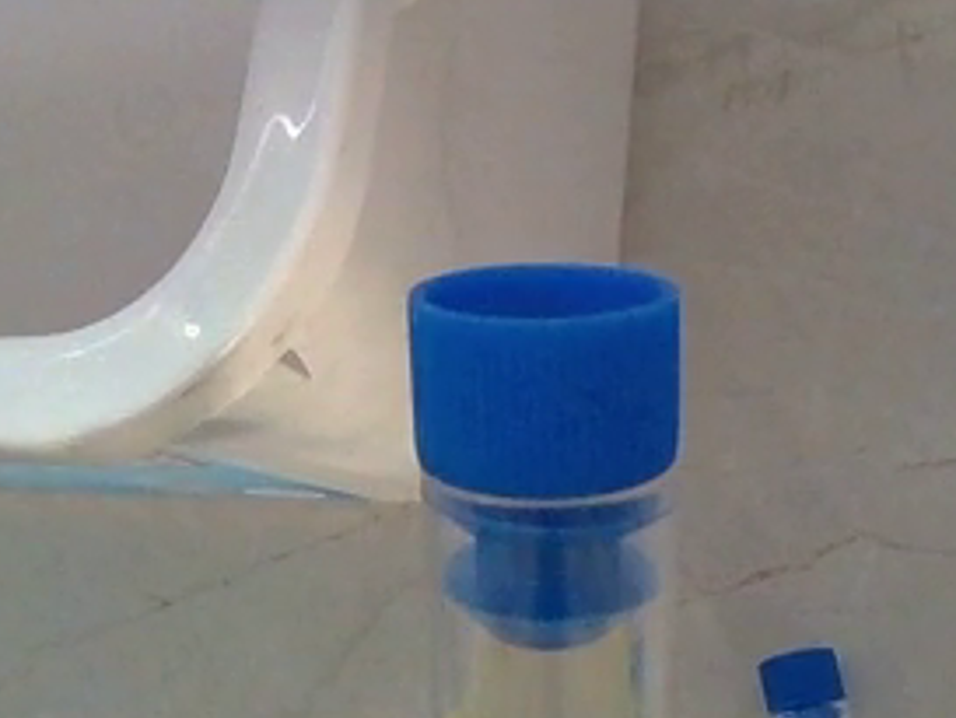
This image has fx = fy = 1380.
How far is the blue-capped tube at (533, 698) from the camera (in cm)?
8.0
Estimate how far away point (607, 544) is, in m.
0.077
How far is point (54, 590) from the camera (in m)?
0.351
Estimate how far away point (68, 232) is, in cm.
38.4
